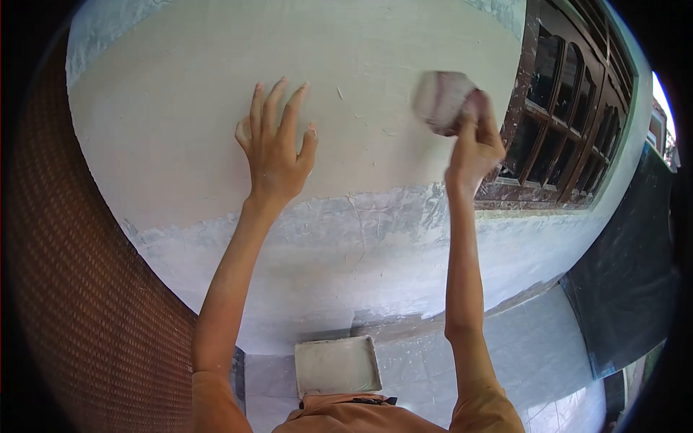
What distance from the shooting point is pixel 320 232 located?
1.536 feet

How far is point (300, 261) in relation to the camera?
536mm

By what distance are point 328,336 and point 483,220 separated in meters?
0.873

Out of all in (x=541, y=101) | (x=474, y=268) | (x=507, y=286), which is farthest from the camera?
(x=507, y=286)

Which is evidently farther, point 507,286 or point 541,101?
point 507,286

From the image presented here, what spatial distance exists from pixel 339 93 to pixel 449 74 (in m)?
0.158

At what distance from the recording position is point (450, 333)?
0.311 metres

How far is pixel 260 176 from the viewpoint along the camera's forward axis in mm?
253

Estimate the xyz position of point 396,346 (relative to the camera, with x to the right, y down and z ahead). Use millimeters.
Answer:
(342, 855, 1319)

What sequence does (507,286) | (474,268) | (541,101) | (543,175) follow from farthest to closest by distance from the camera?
(507,286)
(543,175)
(541,101)
(474,268)

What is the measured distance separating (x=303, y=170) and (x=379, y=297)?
610 mm

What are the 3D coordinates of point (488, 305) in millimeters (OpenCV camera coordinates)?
(923, 539, 1148)

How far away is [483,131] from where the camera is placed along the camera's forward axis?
0.754 ft

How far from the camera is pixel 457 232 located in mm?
283

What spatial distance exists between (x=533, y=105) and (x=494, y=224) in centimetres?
34.8

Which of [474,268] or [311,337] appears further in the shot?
[311,337]

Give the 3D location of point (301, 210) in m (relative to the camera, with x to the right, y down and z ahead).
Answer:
(-0.086, -0.022, 0.420)

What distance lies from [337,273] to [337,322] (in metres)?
0.405

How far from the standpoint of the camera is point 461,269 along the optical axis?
11.24 inches

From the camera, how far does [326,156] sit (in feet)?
1.136

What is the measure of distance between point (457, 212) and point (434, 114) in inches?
5.70

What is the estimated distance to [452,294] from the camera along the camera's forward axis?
0.306 metres
